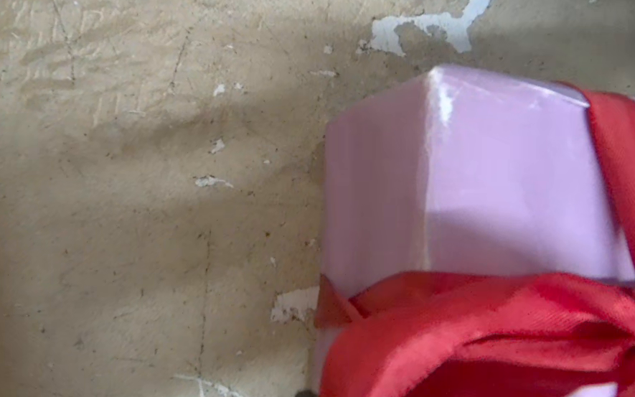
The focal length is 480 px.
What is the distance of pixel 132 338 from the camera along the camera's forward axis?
16.6 centimetres

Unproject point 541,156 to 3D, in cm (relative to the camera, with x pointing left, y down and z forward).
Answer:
(-5.4, -1.0, 11.5)

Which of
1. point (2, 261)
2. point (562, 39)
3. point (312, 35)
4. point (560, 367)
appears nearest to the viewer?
point (560, 367)

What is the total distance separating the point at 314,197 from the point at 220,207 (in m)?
0.035

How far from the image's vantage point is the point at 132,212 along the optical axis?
169mm

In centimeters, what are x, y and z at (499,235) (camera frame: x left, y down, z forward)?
(-4.1, 0.7, 11.0)

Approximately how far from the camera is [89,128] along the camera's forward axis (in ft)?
0.549

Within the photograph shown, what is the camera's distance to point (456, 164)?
11.0 centimetres

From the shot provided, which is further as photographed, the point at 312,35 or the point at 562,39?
the point at 562,39

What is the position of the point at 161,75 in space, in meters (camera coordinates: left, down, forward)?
(0.057, -0.043, 0.174)

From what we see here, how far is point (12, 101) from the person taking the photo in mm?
162

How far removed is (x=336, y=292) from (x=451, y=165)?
0.054 metres

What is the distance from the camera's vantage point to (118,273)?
166mm

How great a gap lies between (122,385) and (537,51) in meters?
0.207

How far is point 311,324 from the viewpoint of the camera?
179 millimetres

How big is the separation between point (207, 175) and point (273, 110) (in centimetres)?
3.4

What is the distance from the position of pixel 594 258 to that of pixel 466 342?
43 mm

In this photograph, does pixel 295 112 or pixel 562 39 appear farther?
pixel 562 39

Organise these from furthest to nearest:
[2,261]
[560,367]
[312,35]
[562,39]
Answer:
1. [562,39]
2. [312,35]
3. [2,261]
4. [560,367]

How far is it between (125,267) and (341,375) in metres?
0.101

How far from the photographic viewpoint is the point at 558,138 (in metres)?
0.116

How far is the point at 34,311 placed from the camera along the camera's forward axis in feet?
0.524

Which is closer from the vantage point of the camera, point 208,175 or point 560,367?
point 560,367
